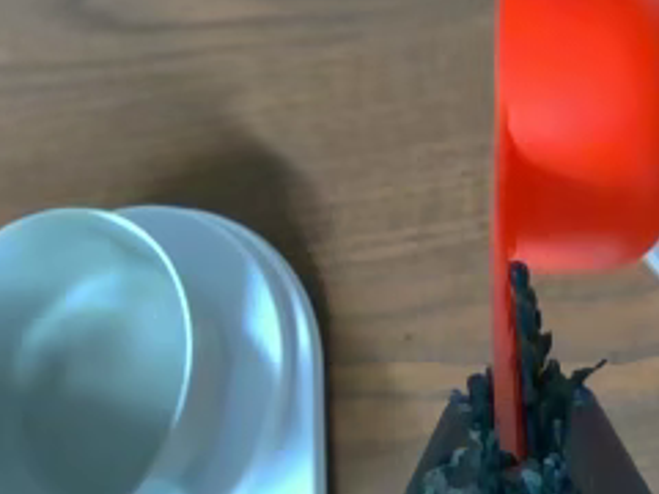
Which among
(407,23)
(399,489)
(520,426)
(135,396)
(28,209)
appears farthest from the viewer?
(28,209)

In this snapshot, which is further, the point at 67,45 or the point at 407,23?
the point at 67,45

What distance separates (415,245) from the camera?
389 millimetres

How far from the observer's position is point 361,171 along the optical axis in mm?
409

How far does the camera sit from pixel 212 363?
1.100 ft

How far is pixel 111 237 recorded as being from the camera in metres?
0.36

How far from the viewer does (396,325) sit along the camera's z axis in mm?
382

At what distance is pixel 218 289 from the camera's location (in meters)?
0.37

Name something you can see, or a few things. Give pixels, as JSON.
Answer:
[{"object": "red scoop", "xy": [586, 97]}]

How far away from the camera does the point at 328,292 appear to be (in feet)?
1.31

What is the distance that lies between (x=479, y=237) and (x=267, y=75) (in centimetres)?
13.9

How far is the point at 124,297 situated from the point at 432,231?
0.423 feet

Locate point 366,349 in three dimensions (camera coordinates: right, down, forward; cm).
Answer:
(1.7, 4.3, 38.5)

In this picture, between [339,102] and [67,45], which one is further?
[67,45]

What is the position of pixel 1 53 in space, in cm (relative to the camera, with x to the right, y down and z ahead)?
(-17.4, -10.6, 51.3)

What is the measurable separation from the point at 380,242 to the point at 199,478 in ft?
0.40

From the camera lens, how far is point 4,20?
52.0cm
